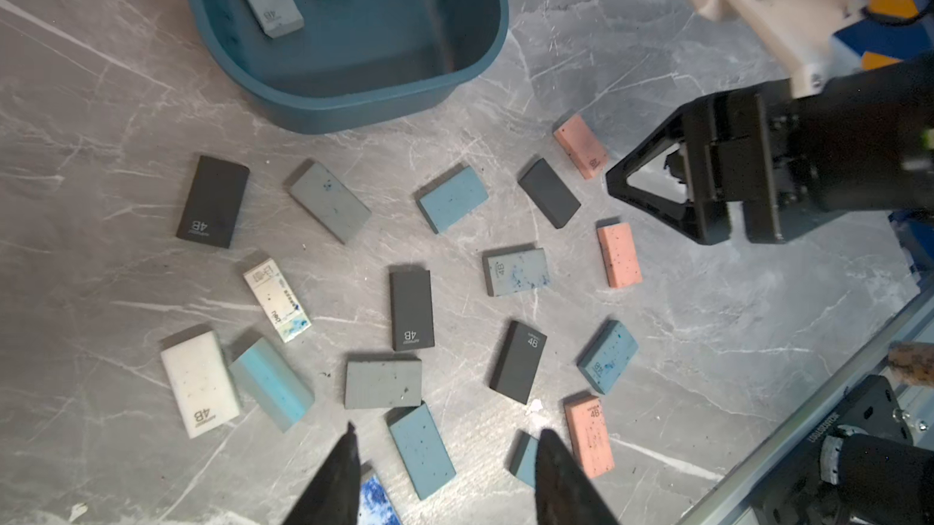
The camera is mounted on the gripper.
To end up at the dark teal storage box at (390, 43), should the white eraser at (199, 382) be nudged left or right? Right.
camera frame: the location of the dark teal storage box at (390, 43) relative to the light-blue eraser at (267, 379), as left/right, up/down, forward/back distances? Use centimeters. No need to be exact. 5 centimetres right, 19 centimetres up, 7 centimetres forward.
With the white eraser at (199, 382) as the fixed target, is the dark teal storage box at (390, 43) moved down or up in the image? Down.
